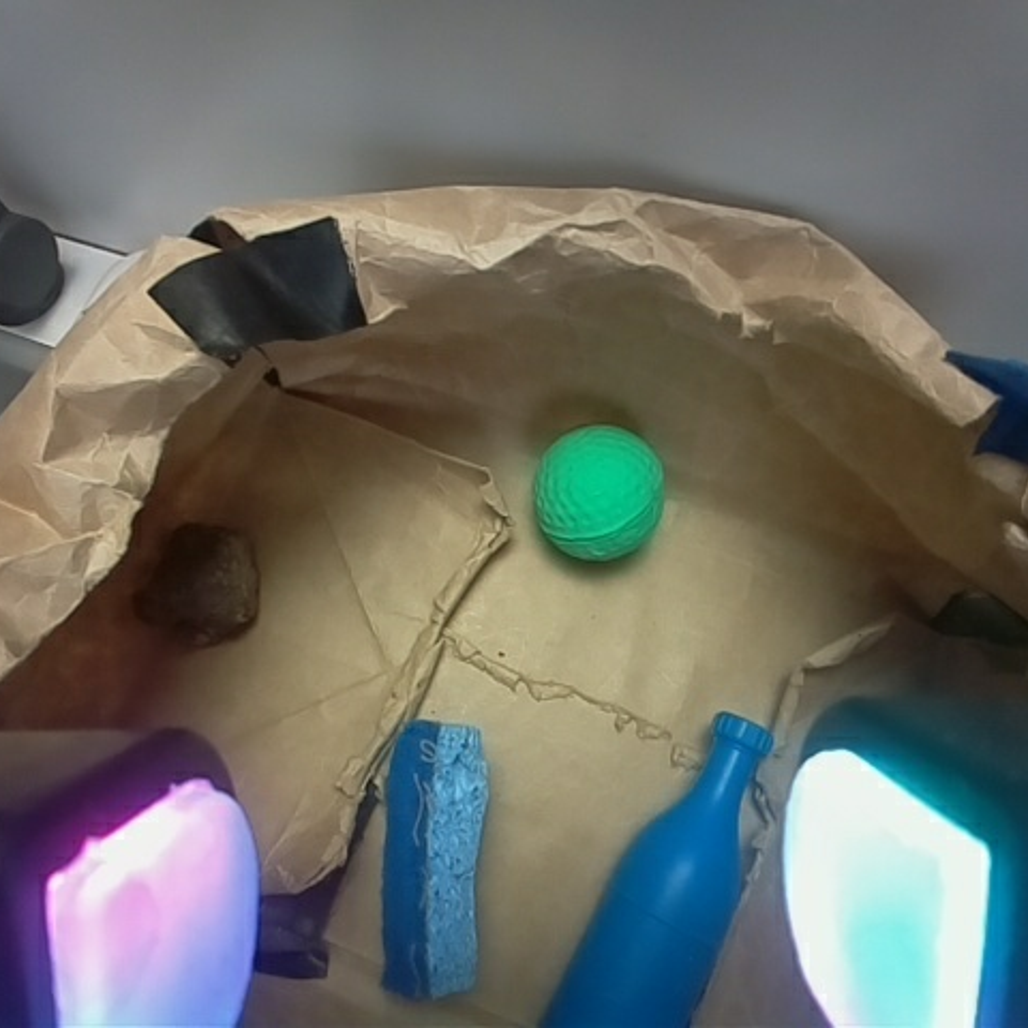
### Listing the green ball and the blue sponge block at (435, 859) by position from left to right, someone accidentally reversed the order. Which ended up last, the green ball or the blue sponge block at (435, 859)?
the blue sponge block

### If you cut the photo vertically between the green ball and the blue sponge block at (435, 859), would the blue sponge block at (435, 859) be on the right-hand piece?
no

